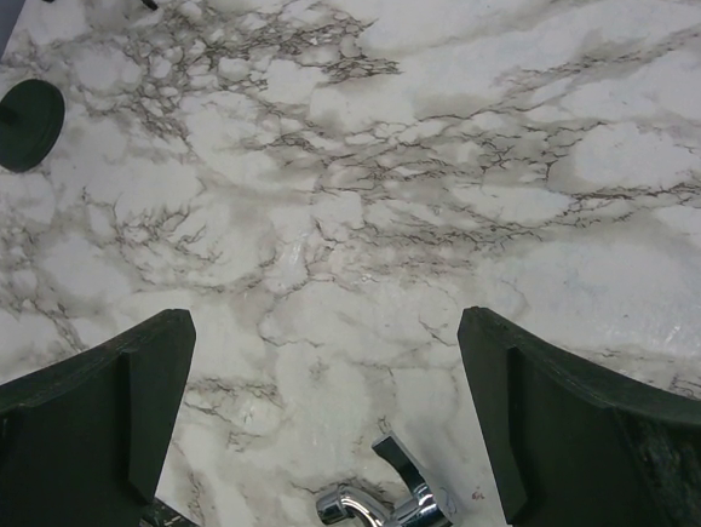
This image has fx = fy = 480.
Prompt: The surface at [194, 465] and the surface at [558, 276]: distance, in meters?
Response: 0.298

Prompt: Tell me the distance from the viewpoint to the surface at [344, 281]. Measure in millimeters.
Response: 349

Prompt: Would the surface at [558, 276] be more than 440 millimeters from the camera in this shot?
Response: no

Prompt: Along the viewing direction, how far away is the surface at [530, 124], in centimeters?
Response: 32.1

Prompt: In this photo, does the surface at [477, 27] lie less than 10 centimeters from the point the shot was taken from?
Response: no

